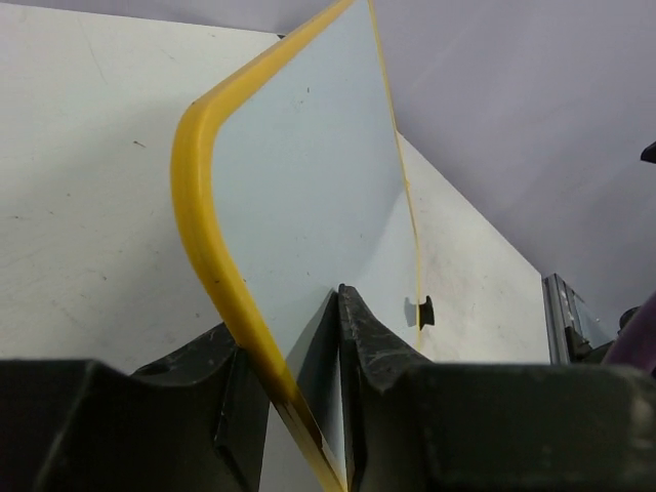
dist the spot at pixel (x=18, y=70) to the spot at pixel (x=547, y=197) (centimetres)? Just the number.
86.2
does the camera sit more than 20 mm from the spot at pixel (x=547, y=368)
Yes
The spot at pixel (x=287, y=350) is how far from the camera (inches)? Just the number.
4.2
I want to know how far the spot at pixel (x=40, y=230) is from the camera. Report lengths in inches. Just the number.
9.5
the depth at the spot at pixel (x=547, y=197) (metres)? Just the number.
0.815
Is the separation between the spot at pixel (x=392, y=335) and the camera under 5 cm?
No
